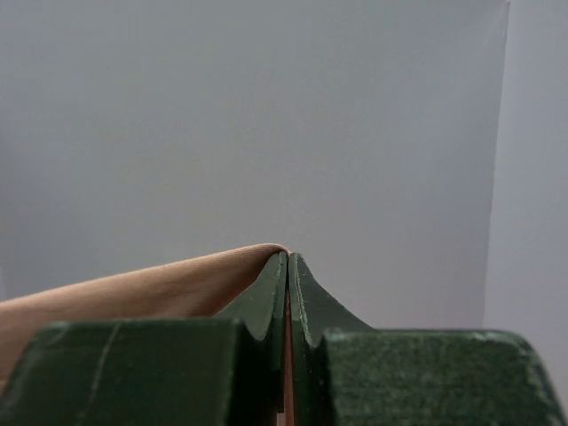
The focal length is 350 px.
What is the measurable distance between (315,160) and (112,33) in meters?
0.501

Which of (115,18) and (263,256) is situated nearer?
(263,256)

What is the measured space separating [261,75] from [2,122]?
62.1cm

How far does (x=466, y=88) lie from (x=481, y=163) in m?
0.149

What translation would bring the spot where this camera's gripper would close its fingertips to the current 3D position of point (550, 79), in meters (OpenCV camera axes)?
(0.395, -0.229, 0.374)

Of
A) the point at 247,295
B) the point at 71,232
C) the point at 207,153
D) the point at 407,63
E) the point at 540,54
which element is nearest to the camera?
the point at 247,295

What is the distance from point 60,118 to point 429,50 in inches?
31.30

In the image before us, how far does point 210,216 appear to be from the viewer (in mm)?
786

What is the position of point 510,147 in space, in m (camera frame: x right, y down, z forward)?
(0.404, -0.130, 0.636)

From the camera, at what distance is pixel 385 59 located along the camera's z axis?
0.666 m

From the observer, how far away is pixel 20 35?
747mm

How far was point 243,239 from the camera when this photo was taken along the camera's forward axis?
0.788 meters

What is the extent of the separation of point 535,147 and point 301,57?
446 mm

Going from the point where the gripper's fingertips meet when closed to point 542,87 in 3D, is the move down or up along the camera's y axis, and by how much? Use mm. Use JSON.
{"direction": "up", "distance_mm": 224}

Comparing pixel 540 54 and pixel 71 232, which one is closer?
pixel 540 54

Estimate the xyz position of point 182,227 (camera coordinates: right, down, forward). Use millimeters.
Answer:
(-249, 21, 800)

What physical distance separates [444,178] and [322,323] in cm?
70.3

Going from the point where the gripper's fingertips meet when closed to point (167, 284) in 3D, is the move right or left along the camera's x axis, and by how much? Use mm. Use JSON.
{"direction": "left", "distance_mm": 53}

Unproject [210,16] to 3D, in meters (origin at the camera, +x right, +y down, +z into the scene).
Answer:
(-0.160, -0.402, 0.688)

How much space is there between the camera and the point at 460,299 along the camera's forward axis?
0.759 m

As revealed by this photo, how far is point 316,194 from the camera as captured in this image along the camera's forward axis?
74.4cm

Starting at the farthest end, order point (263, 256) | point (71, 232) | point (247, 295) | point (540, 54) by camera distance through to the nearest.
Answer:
1. point (71, 232)
2. point (540, 54)
3. point (263, 256)
4. point (247, 295)

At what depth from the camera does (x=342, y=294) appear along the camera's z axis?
78.9 cm

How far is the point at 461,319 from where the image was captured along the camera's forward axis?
0.769m

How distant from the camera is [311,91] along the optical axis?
0.697 meters

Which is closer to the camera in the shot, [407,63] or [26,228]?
[407,63]

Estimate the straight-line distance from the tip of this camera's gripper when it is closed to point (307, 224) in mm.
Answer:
614
